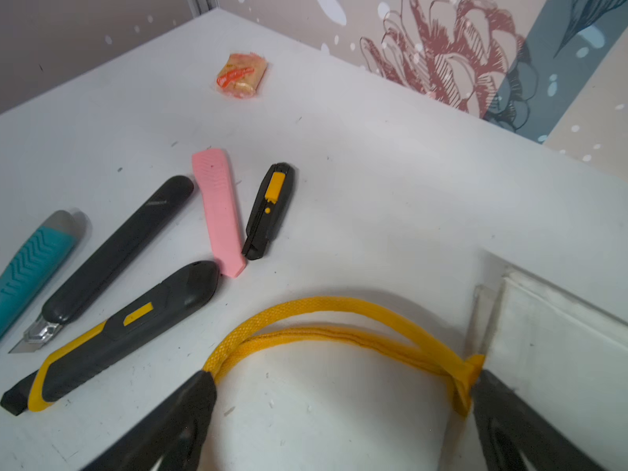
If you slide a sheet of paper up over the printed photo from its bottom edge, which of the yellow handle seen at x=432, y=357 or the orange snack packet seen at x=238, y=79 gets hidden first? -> the yellow handle
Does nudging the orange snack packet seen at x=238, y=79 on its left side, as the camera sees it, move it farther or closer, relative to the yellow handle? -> closer
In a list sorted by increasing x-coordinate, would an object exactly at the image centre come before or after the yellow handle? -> before
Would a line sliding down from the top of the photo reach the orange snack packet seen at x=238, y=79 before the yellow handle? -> yes
